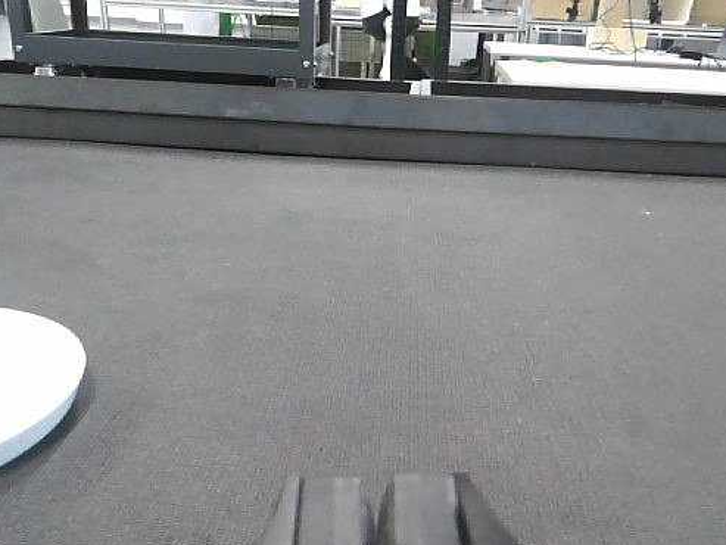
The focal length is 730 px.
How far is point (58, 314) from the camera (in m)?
0.498
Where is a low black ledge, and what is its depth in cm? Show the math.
Pixel: (196, 115)
Edge pixels: (369, 159), (372, 92)
Size in pixels = √((372 − 369)² + (159 − 92)²) = 67 px
Real size ≈ 8.3 cm
Distance from the camera = focal length × real size / size in pixels = 730 × 8.3 / 67 = 90.4 cm
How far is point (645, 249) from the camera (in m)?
0.687
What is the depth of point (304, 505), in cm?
10.4
